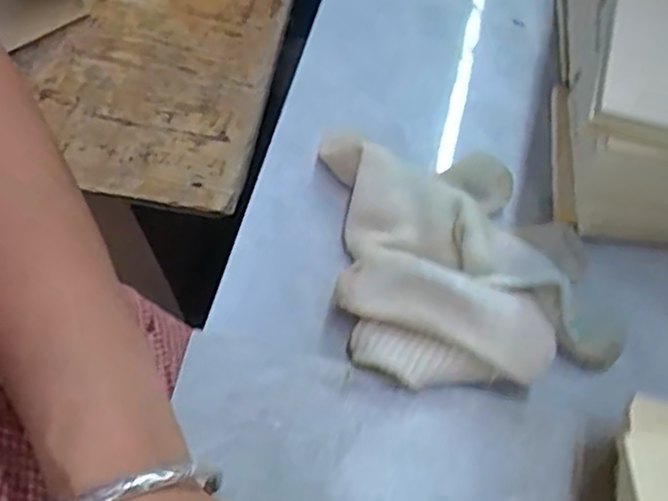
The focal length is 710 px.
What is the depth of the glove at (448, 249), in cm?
29.0
